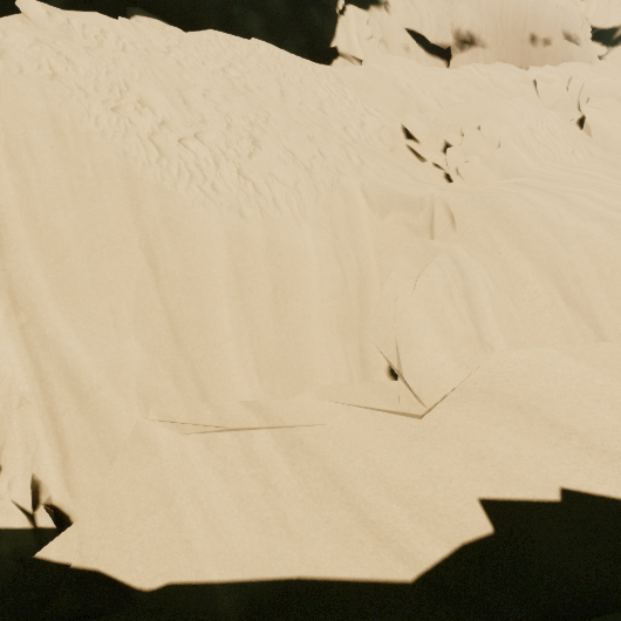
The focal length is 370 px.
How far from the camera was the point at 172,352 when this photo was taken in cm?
602

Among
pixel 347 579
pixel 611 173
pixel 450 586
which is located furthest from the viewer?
pixel 611 173

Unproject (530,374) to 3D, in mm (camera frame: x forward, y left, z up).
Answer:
(3817, -2188, -628)

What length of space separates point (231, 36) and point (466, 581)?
14.9 metres

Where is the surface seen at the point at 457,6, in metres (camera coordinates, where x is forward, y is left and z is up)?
(23.78, -9.55, 19.83)

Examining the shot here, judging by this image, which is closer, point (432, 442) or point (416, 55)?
point (432, 442)

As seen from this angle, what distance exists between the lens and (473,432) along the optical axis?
11.9 feet

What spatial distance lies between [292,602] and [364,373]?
4.61 m

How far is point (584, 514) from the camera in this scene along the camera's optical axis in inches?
114

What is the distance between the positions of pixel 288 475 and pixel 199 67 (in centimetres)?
1032

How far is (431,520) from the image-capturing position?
10.6 ft

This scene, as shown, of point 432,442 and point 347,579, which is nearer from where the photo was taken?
point 347,579

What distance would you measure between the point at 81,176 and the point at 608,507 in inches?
294

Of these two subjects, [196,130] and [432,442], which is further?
[196,130]

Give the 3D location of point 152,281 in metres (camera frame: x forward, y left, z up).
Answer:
(5.93, 2.52, 0.47)

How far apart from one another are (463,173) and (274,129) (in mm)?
4720

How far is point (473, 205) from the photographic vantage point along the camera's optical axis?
604cm

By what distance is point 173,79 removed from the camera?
843cm

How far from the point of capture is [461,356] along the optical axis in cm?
494

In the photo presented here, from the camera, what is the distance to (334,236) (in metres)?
7.28

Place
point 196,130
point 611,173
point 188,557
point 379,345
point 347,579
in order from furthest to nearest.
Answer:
point 611,173 → point 196,130 → point 379,345 → point 188,557 → point 347,579

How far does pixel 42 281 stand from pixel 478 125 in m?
11.0

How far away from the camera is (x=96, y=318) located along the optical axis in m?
5.68
